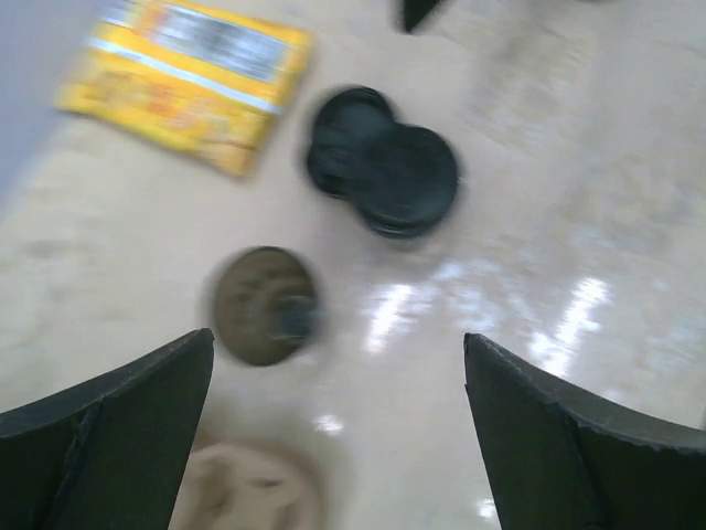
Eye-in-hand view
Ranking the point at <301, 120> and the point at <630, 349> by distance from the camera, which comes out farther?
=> The point at <301, 120>, it's more distant.
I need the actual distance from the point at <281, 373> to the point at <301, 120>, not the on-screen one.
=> Roughly 10 inches.
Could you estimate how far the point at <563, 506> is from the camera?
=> Looks like 3 inches.
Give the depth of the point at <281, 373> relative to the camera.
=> 15 inches, roughly.
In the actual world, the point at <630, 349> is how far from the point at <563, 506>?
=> Roughly 14 inches in a straight line.
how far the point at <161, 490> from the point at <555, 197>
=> My estimate is 15 inches.
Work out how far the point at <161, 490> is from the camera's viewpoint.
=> The camera is 4 inches from the point at <161, 490>.
